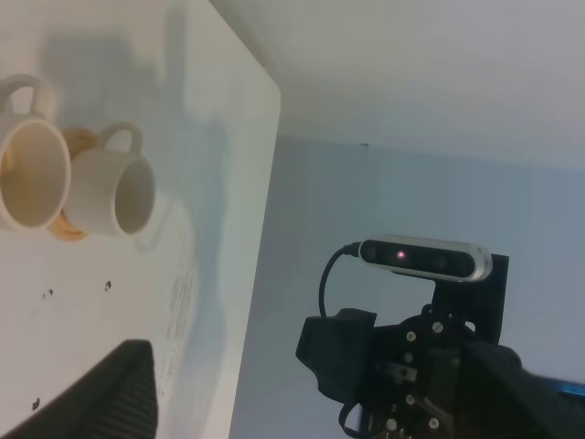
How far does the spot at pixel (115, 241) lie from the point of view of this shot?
43.5 centimetres.
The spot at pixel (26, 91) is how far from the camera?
32.3 centimetres.
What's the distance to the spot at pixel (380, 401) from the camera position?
29.9 centimetres.
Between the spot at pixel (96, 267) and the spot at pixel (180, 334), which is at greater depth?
The spot at pixel (180, 334).
